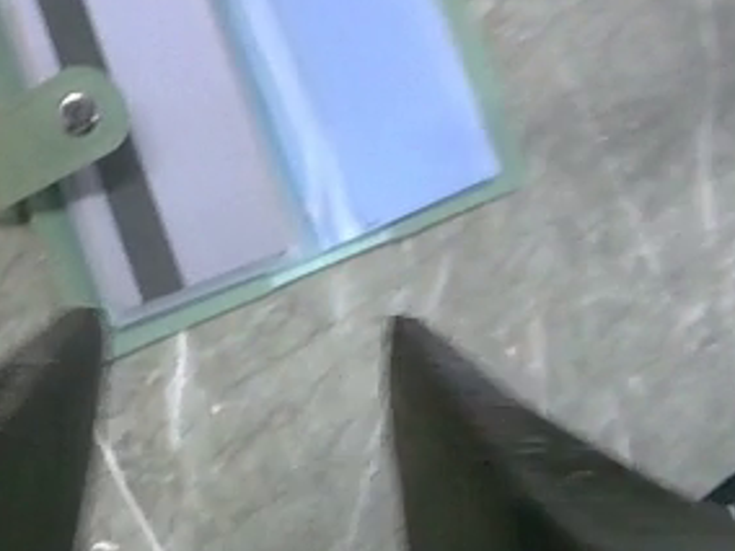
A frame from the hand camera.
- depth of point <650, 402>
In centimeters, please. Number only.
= 36.6
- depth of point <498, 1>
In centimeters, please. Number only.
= 34.7
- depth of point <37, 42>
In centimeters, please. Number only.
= 25.6
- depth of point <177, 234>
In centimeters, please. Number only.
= 26.9
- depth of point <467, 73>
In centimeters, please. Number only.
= 33.6
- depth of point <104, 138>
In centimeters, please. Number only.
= 23.3
